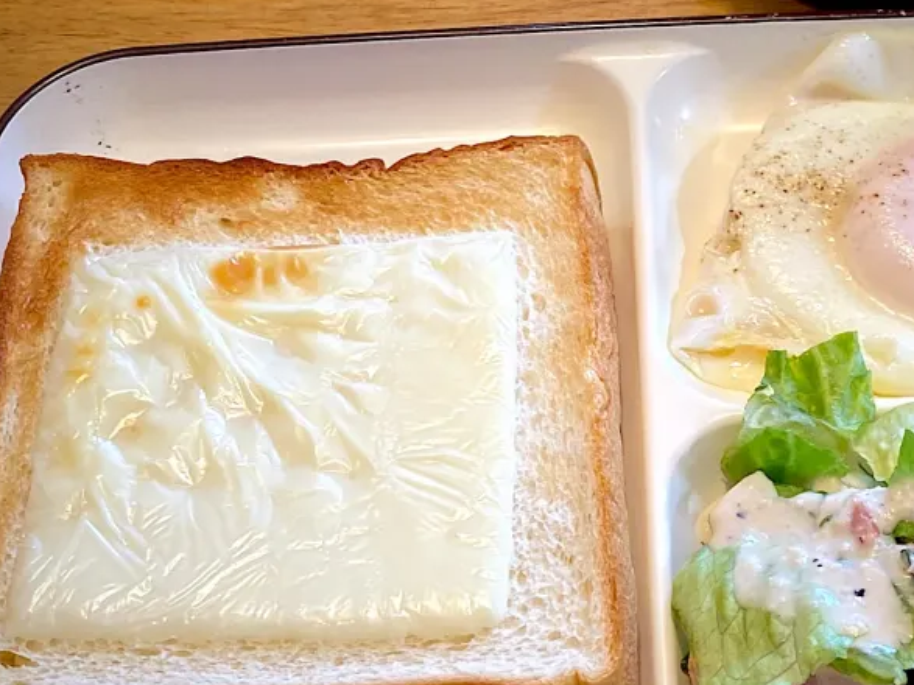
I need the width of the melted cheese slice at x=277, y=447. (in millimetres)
89 millimetres or so.
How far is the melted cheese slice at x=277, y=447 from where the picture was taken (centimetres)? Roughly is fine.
34 centimetres or so.
